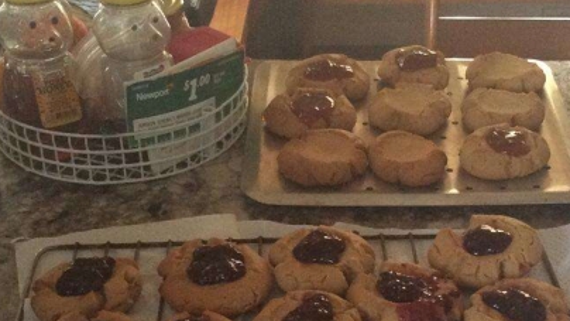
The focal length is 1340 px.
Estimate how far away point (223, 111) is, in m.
1.227
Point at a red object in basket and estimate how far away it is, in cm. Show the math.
Location: (195, 41)
Edge pixels: (168, 51), (225, 33)
Size in pixels = √((225 − 168)² + (51 − 33)²) = 60 px
Physical size ≈ 5.3 cm
Depth = focal length × physical size / size in pixels = 1340 × 5.3 / 60 = 118.4 cm
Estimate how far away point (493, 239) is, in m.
1.071
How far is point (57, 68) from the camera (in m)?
1.162
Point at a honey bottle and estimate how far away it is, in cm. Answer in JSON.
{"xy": [127, 33], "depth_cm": 114.4}
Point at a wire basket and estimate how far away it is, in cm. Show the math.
Location: (122, 147)
Edge pixels: (3, 153), (243, 130)
Size in pixels = √((243 − 3)² + (153 − 130)²) = 241 px
Physical size ≈ 21.4 cm
Depth = focal length × physical size / size in pixels = 1340 × 21.4 / 241 = 119.0 cm
